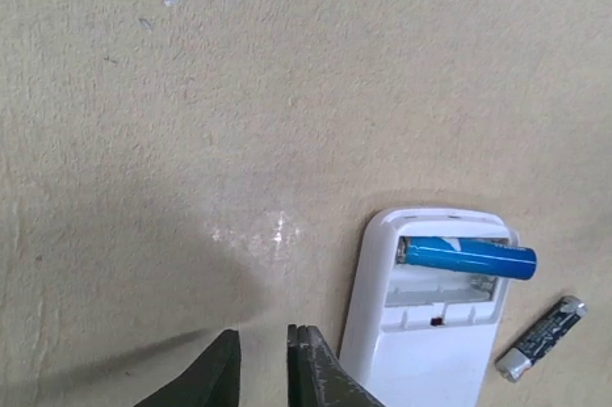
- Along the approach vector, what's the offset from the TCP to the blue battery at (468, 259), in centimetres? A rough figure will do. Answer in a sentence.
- Along the gripper's pointing direction, the blue battery at (468, 259) lies ahead of the fingertips by 3 cm.
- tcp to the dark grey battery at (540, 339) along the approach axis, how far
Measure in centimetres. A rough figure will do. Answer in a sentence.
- The gripper's remaining advance to be level with the dark grey battery at (540, 339) is 4 cm.
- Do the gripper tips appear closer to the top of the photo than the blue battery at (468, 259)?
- No.
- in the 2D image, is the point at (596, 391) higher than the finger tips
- No.
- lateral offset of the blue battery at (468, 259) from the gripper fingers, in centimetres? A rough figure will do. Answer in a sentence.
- Relative to the jaws, the side-to-side position of the blue battery at (468, 259) is 6 cm right.
